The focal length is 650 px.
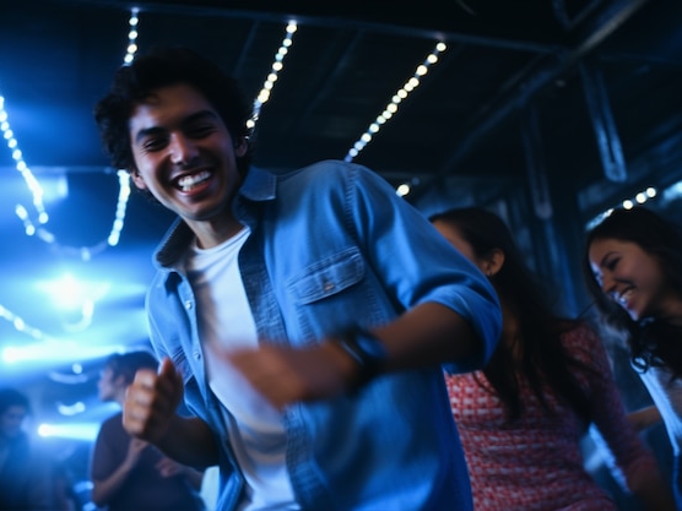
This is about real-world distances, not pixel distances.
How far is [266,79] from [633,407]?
3.43 metres

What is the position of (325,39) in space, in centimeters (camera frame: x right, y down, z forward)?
(-11, -156, 473)

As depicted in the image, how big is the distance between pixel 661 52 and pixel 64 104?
4329 mm

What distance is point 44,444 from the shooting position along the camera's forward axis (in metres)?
12.5

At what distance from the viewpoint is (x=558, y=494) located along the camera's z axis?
5.76 feet

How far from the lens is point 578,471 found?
6.06 feet

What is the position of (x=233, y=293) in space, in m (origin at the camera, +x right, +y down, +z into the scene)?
(-0.23, 0.08, 1.38)

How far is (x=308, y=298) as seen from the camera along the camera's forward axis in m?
1.23

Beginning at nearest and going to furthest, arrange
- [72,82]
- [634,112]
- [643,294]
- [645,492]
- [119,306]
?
[645,492] < [643,294] < [72,82] < [634,112] < [119,306]

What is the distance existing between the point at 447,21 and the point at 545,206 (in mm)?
1564

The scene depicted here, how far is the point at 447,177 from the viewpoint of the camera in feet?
21.4

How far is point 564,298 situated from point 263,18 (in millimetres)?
3408

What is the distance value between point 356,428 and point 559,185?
5640 millimetres

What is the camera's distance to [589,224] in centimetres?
651

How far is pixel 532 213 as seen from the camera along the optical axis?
6.49 meters

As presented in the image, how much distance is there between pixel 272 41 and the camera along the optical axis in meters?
4.64

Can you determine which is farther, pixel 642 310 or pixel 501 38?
pixel 501 38

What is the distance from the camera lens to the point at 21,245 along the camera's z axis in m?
7.37

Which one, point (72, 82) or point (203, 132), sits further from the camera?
point (72, 82)

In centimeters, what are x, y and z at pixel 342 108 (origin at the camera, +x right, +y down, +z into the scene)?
(2, -127, 564)

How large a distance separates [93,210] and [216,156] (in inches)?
208

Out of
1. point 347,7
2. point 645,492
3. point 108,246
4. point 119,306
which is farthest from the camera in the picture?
point 119,306

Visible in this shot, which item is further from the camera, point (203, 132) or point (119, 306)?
point (119, 306)
